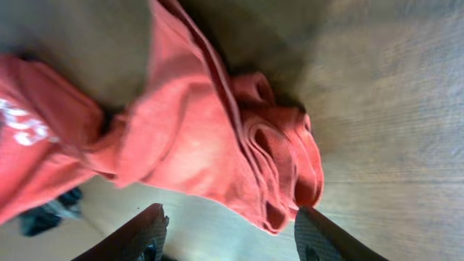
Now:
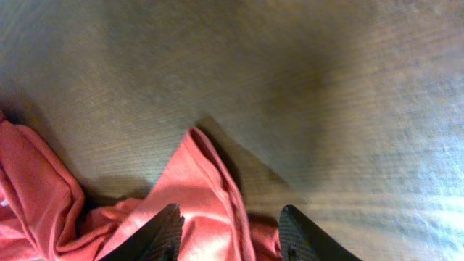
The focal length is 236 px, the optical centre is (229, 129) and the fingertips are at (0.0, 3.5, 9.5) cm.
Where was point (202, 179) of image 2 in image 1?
[180, 43]
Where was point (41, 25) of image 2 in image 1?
out of view
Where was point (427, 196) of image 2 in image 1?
out of view
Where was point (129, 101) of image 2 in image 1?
out of view
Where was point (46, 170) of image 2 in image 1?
[67, 96]
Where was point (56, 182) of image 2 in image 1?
[77, 104]
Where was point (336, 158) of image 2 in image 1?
out of view
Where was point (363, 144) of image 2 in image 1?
out of view
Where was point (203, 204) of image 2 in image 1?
[188, 72]
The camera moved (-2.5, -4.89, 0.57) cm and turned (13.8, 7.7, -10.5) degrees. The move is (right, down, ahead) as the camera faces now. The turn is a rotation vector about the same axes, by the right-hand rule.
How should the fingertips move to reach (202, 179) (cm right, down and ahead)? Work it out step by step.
In image 1: (180, 43)
Lens distortion: small
Corrected for the turn = (180, 43) rotated by (-13.8, -7.7, 10.5) degrees = (161, 91)
Parallax in y = 91 − 179 = -88 px
Pixels from centre = 91 − 129 = -38 px
Depth = (focal length × move down − pixels from centre × move ahead) / parallax = (236 × (-4.89) − (-38) × 0.57) / (-88) = (-1154.04 − (-21.66)) / (-88) = -1132.38 / (-88) = 12.9 cm
Right of the camera = (x − centre x) × depth / focal length = (202 − 229) × 12.9 / 236 = -1.5 cm
Down from the camera = (y − centre y) × depth / focal length = (179 − 129) × 12.9 / 236 = 2.7 cm
From the fingertips = (right, down, depth) − fingertips = (-1.5, 2.7, 12.9) − (0.0, 3.5, 9.5) = (-1.5, -0.8, 3.4) cm
Between the fingers? no
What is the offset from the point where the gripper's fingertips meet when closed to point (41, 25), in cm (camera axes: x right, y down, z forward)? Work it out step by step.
In image 1: out of view, so can't triangulate
Estimated depth ≈ 16.3 cm
Right of the camera ≈ -13.2 cm
Down from the camera ≈ -7.3 cm
From the fingertips = (right, down, depth) − fingertips = (-13.2, -7.3, 16.3) − (0.0, 3.5, 9.5) = (-13.2, -10.8, 6.8) cm
Between the fingers? no
